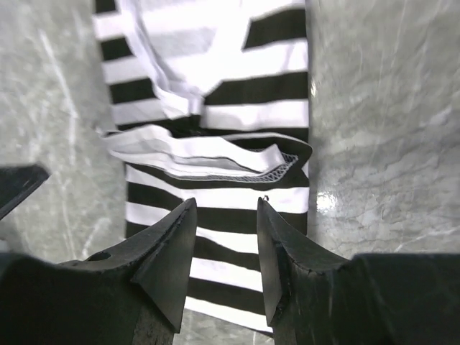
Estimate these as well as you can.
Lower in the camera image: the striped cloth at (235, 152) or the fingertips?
The fingertips are lower in the camera image.
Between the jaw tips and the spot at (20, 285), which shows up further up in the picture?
The jaw tips are further up in the picture.
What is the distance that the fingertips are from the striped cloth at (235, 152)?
Measured from the fingertips, the striped cloth is 5.8cm away.
